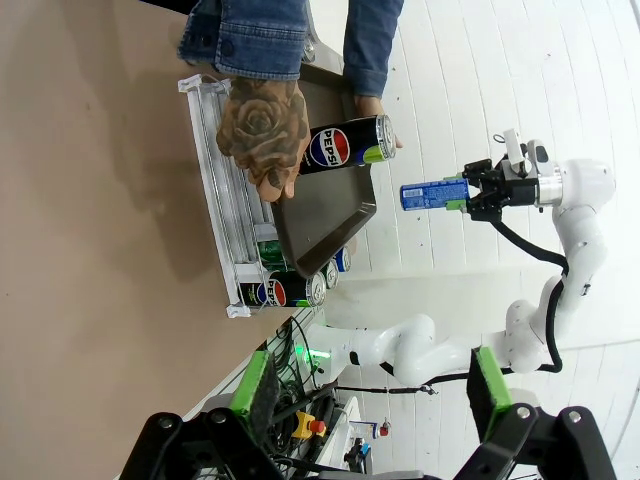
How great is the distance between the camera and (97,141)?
1.165ft

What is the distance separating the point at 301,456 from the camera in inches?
40.37

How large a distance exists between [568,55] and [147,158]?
2031mm

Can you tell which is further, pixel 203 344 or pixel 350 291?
pixel 350 291

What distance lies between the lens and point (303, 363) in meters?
1.064

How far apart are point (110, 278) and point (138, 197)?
4.29 inches

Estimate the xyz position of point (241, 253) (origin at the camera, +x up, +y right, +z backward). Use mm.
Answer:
(-16, -128, -597)

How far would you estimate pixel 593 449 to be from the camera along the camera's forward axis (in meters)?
0.068

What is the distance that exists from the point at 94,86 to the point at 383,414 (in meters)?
2.445

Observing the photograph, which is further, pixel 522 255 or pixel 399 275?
pixel 399 275

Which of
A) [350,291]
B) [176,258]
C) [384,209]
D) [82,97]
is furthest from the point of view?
[350,291]

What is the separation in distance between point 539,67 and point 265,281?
6.044 ft

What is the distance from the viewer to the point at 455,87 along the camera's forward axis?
67.21 inches

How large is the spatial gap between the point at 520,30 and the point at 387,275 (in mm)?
1618

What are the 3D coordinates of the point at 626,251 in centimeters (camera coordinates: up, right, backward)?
(-4.2, 170.4, -148.2)

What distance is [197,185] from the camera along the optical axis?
20.47 inches

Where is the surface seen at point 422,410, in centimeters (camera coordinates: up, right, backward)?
(-109.0, 68.1, -213.6)

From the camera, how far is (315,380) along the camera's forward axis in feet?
3.611

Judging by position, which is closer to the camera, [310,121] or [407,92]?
[310,121]

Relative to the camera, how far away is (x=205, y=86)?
0.511m

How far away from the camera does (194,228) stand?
51.0 cm

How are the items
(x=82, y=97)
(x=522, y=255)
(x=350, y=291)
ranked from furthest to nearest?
(x=350, y=291)
(x=522, y=255)
(x=82, y=97)

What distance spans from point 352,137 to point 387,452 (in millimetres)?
2556
